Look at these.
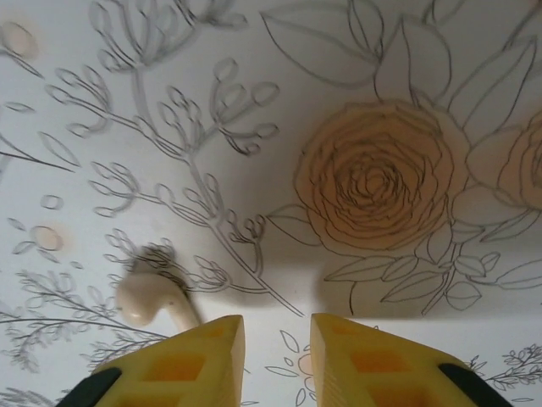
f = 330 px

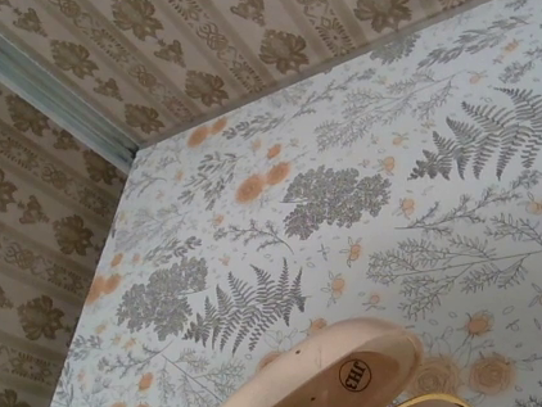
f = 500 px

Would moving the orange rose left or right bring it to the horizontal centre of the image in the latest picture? left
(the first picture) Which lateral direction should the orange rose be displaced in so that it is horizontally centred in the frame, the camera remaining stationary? left
